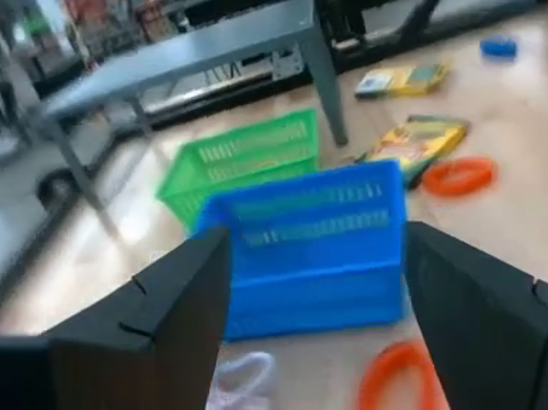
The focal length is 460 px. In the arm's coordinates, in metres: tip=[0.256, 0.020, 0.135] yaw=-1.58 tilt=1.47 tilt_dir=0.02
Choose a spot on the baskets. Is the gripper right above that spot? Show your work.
Baskets: at (319, 323)
Spot straight below the gripper: below the picture
Error right in the picture ~ -0.031 m
Error up in the picture ~ 0.118 m
Picture right, in the arm's axes = (cos(yaw), sin(yaw)) = (cos(-1.58), sin(-1.58)) = (-0.009, -1.000)
Picture up, in the arm's axes = (-sin(yaw), cos(yaw)) = (1.000, -0.009)
Move = error right * picture right + error up * picture up = -0.031 * (-0.009, -1.000) + 0.118 * (1.000, -0.009) = (0.118, 0.030) m
Goal = tip + move = (0.256, 0.020) + (0.118, 0.030) = (0.374, 0.050) m
Length of the move = sqrt(0.118**2 + 0.030**2) = 0.122 m
Lined up (within 0.02 m)? 0.122 >= 0.02, so no
